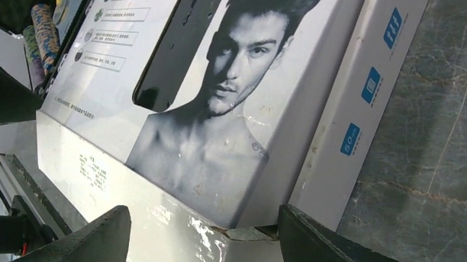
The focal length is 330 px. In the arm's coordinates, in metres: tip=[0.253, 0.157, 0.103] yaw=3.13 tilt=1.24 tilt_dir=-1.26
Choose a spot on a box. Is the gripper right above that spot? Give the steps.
Box: at (207, 259)
Going straight down, the gripper lands at: (204, 211)
Error right in the picture ≈ 0.000 m
Error up in the picture ≈ -0.021 m
Picture right, in the arm's axes = (cos(yaw), sin(yaw)) = (cos(3.13), sin(3.13)) = (-1.000, 0.012)
Picture up, in the arm's axes = (-sin(yaw), cos(yaw)) = (-0.012, -1.000)
Move = error right · picture right + error up · picture up = 0.000 · (-1.000, 0.012) + (-0.021) · (-0.012, -1.000) = (0.000, 0.021) m
Goal = tip + move = (0.253, 0.157) + (0.000, 0.021) = (0.253, 0.178) m
Length of the move = √(0.000² + 0.021²) = 0.021 m
Lined up (within 0.02 m)? 0.021 ≥ 0.02, so no
